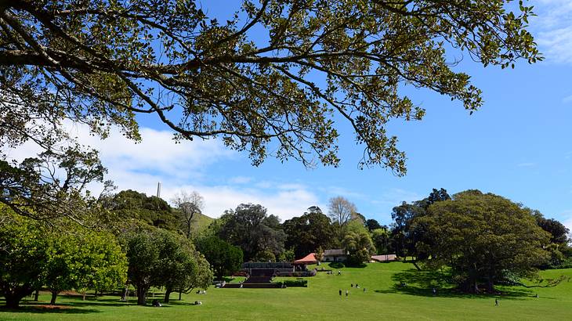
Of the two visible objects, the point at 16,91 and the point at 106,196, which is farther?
the point at 106,196

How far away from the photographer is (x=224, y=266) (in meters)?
52.6

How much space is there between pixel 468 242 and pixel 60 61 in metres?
45.4

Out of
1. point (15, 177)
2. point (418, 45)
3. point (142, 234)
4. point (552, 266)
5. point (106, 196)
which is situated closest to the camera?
point (418, 45)

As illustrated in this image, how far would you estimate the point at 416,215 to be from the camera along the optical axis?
78625mm

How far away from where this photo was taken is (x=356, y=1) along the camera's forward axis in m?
5.25

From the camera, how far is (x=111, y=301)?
86.5 ft

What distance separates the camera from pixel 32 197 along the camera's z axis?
23.1 ft

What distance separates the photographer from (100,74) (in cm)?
612

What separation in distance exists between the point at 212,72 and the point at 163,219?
52493mm

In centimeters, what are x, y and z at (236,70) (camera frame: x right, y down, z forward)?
(-74, -133, 595)

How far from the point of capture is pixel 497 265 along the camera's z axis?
43.6 meters

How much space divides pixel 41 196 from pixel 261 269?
54.3 meters

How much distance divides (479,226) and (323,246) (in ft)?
130

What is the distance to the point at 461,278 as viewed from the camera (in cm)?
4438

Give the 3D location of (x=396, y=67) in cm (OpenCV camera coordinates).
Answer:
(156, -131, 565)

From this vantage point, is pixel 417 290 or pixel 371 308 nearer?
pixel 371 308

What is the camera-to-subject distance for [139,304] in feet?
80.9

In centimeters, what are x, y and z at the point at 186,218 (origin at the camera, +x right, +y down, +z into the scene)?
(-1651, 965, 6638)

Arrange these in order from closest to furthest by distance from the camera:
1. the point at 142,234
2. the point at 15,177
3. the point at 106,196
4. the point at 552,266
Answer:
the point at 15,177 < the point at 142,234 < the point at 106,196 < the point at 552,266

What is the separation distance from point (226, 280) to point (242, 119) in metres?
49.3

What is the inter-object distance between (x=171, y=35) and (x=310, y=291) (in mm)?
41172
